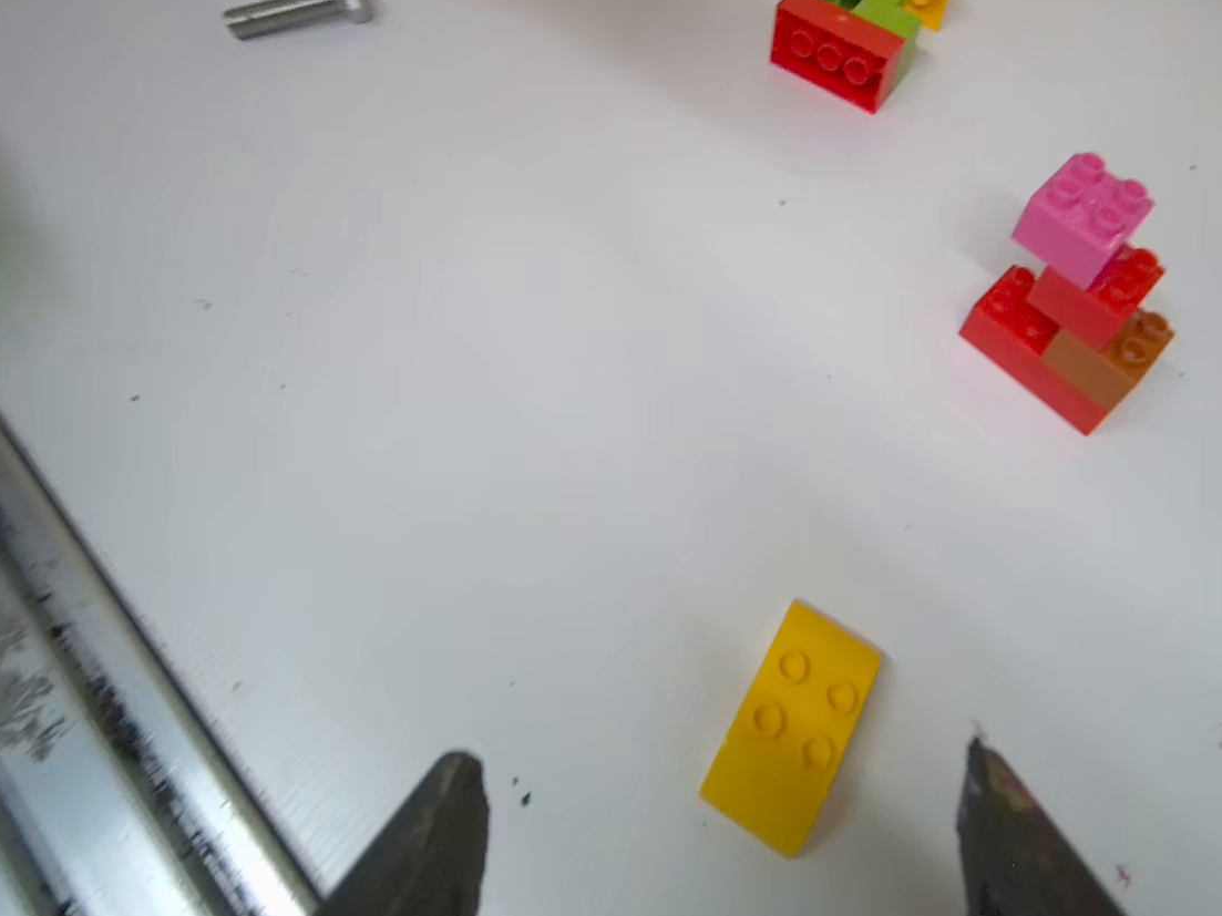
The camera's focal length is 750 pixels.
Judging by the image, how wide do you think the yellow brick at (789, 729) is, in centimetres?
3.3 centimetres.

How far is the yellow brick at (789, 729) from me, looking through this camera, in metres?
0.223 metres.

